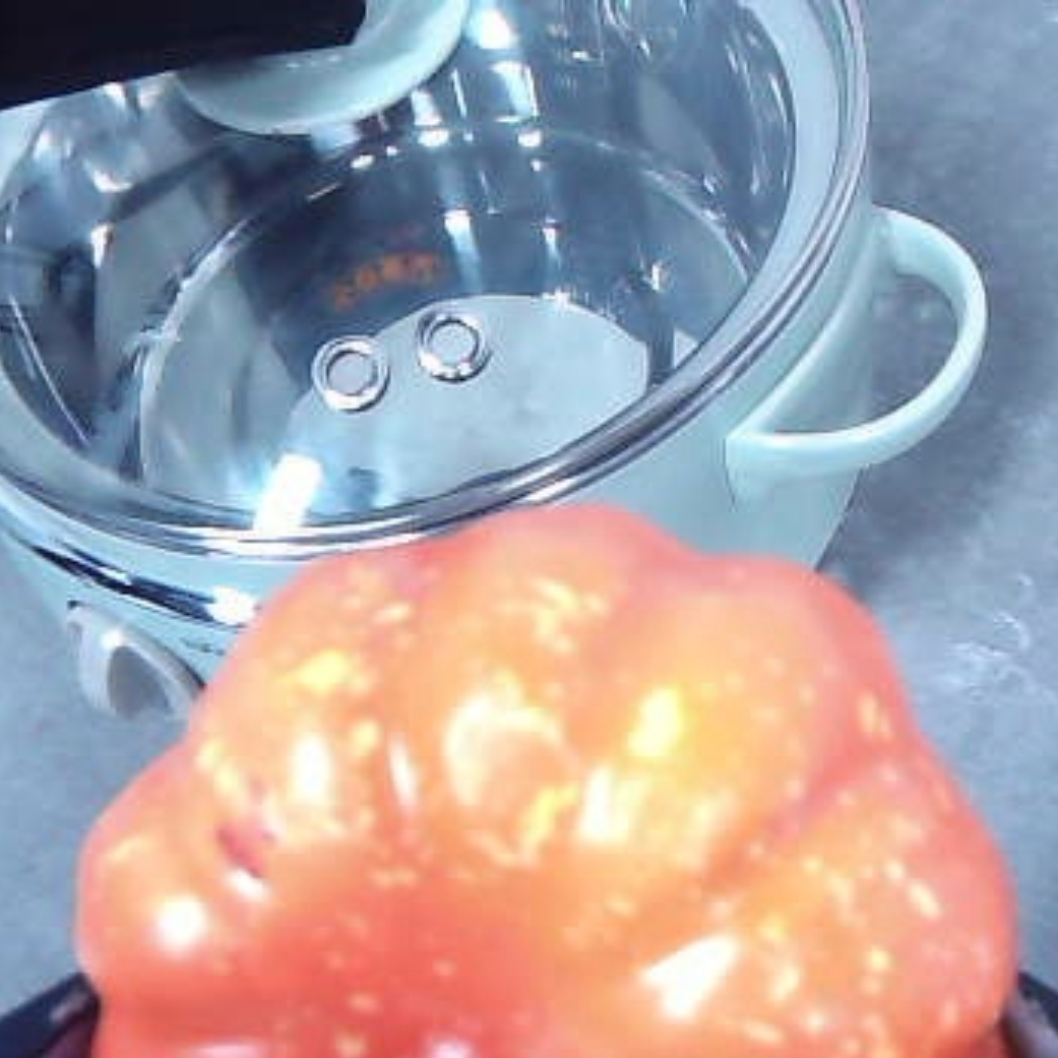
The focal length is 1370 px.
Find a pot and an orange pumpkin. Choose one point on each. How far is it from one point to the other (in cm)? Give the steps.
Pot: pixel (779, 458), depth ≈ 30.1 cm
Orange pumpkin: pixel (559, 882), depth ≈ 9.1 cm
Offset in the image plane ≈ 8.5 cm
Depth offset = 30.1 − 9.1 = 21.0 cm
Distance = √(offset in the image plane² + depth offset²) = √(8.5² + 21.0²) = 22.7 cm
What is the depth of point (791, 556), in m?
0.359
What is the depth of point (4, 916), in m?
0.414
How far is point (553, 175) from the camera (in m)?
0.431
